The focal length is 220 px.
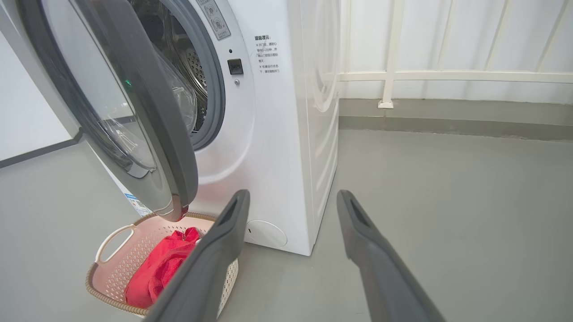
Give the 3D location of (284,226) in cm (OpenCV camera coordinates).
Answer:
(-0.1, 13.9, 45.9)

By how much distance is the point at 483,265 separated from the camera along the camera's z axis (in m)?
0.44

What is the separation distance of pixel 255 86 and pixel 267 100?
0.03 meters

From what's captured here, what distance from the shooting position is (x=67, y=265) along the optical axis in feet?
1.91

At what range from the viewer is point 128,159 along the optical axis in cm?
41.4

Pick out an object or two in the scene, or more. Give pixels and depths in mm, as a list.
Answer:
- washing machine (278, 148): 350 mm

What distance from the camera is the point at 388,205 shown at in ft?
2.04

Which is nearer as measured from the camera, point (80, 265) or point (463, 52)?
point (80, 265)

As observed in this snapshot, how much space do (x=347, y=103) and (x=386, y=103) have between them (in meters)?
0.18

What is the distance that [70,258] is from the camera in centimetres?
60.3

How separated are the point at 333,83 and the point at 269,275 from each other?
0.48 metres

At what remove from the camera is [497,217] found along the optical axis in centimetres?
53.5

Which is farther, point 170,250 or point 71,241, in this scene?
point 71,241

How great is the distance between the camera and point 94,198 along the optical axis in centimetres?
83.4

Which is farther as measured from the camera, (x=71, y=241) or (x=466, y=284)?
(x=71, y=241)

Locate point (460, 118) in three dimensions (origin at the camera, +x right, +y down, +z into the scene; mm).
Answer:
(717, -174, 870)

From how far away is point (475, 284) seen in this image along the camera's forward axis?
412mm

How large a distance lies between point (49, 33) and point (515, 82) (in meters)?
1.50
